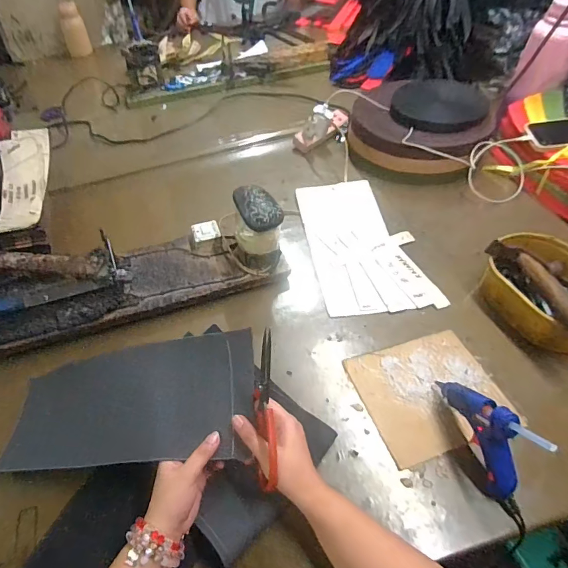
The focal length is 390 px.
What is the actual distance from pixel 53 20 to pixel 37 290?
112.5cm

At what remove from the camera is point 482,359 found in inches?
22.93

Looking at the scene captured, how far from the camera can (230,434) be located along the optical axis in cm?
41.7

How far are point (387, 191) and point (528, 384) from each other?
42.5 centimetres

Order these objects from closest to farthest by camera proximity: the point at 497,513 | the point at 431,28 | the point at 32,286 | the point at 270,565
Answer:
the point at 270,565, the point at 497,513, the point at 32,286, the point at 431,28

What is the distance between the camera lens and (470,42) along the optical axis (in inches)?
41.20

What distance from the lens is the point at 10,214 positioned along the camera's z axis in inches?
26.69

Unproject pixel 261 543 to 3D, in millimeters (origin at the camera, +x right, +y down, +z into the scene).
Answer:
(-25, 293, 404)

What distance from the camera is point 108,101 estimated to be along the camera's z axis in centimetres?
103.3

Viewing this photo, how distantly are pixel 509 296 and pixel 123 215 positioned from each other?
69.2cm

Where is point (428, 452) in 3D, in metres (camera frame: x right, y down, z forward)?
(0.174, 0.211, 0.485)

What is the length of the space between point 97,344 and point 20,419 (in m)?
0.145

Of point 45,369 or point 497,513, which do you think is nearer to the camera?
point 497,513

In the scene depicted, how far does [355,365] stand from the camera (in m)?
0.569

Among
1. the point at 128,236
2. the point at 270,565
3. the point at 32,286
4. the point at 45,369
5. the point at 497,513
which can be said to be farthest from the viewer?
the point at 128,236

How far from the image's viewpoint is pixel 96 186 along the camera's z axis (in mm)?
822

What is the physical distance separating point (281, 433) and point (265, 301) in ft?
0.912

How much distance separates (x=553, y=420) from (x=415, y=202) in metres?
0.442

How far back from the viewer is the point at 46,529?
0.395 m

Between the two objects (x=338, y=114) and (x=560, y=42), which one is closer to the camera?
(x=560, y=42)

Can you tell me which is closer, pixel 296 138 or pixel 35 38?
pixel 296 138

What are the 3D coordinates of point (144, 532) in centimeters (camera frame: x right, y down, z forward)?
(-13.9, 24.9, 34.4)

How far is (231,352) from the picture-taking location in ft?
1.482
